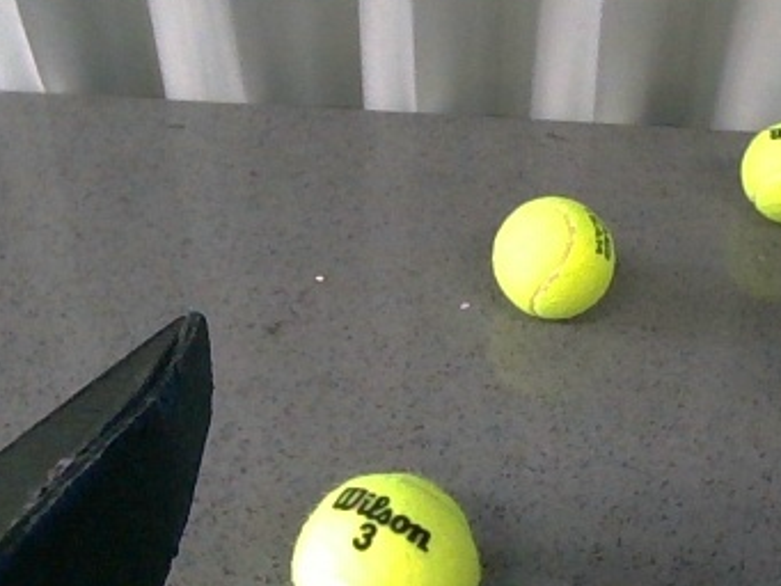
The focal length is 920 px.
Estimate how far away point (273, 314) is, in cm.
50.6
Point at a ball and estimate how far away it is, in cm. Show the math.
Position in the image: (385, 561)
Edges: (292, 573), (479, 573)
Size in the image = 479 − 292 = 187 px
Actual size ≈ 6.8 cm
Depth = focal length × actual size ÷ size in the image = 920 × 6.8 ÷ 187 = 33.5 cm
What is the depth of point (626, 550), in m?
0.389
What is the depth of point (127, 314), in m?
0.500
